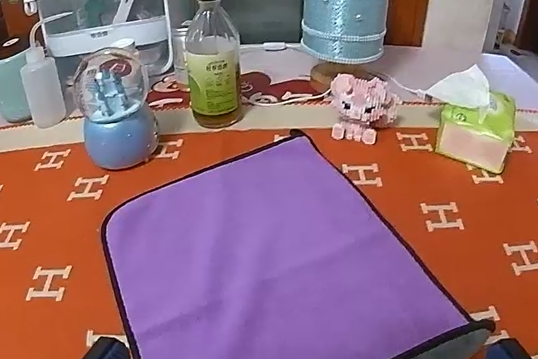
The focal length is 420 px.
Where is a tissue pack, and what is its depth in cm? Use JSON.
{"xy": [476, 124], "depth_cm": 51.0}
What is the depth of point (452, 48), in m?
0.861
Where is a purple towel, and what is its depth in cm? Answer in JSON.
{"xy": [265, 265], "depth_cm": 40.9}
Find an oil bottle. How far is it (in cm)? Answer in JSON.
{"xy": [213, 59], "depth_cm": 50.4}
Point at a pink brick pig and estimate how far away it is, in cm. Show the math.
Location: (362, 103)
Endpoints: (358, 141), (366, 79)
Apparent size = sqrt((366 - 358)**2 + (141 - 79)**2) = 63 px
True size ~ 8.5 cm
Distance from the camera = focal length * true size / apparent size = 420 * 8.5 / 63 = 56.7 cm
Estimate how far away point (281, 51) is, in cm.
79.5
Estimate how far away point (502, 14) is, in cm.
275.6
